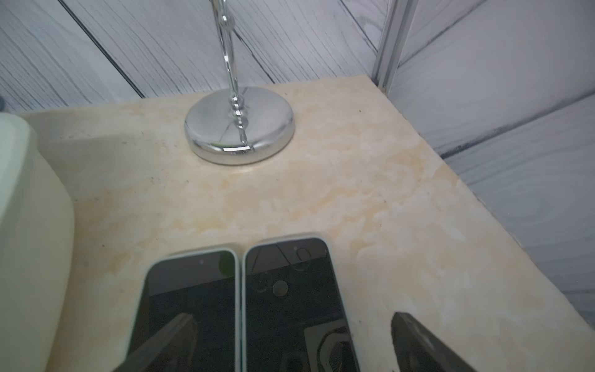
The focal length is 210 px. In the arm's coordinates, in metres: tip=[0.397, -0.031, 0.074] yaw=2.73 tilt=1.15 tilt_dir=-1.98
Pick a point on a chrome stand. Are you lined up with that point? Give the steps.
Chrome stand: at (240, 125)
Going straight down, the gripper lands at: (294, 332)
Gap right in the image ≈ -0.068 m
Gap up in the image ≈ 0.197 m
Image right, in the arm's axes = (cos(yaw), sin(yaw)) = (cos(2.73), sin(2.73)) = (-0.916, 0.400)
Image up, in the arm's axes = (-sin(yaw), cos(yaw)) = (-0.400, -0.916)
Move = gap right × image right + gap up × image up = -0.068 × (-0.916, 0.400) + 0.197 × (-0.400, -0.916) = (-0.017, -0.208) m
Target = tip + move = (0.397, -0.031) + (-0.017, -0.208) = (0.380, -0.239) m
Length of the move = √((-0.017)² + (-0.208)²) = 0.209 m
Lined up (within 0.02 m)? 0.209 ≥ 0.02, so no
